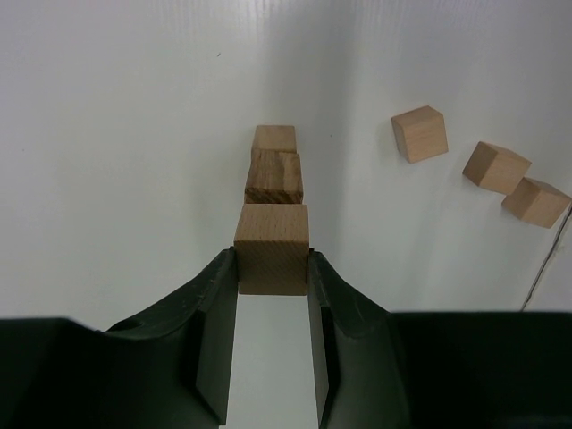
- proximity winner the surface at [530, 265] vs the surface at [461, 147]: surface at [461, 147]
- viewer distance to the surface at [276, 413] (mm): 463
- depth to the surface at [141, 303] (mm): 368
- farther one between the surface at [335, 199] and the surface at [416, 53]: surface at [335, 199]
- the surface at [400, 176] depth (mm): 298
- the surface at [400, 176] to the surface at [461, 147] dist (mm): 53
